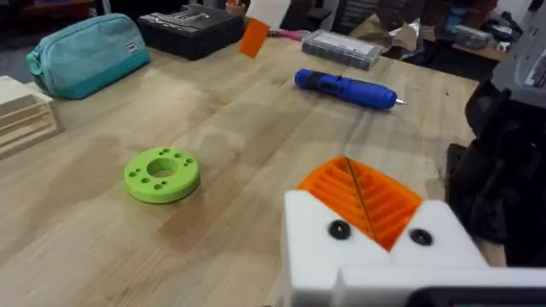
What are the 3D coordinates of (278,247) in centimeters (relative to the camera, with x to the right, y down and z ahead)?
(0.9, 9.9, 33.7)

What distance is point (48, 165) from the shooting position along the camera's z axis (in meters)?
0.395

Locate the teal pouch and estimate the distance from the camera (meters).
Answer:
(85,55), 0.526 meters

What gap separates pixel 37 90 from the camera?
1.693 feet

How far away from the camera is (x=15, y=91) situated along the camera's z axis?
426mm

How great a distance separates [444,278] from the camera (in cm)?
8.6

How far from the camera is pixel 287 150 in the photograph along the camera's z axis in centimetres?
47.9

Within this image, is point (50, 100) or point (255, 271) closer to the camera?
point (255, 271)

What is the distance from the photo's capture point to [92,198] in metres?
0.360

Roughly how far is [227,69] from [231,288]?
1.678 feet

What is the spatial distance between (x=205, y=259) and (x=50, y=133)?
0.999ft

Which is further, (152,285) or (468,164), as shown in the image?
(468,164)

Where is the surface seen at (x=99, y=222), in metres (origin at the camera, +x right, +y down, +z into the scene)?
(-0.185, 0.071, 0.336)

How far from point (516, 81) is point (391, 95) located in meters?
0.277

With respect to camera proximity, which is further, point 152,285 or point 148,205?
point 148,205

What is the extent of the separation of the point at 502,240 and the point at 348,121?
0.292 metres

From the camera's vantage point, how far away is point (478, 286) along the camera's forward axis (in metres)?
0.084

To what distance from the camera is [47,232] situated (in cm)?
31.8
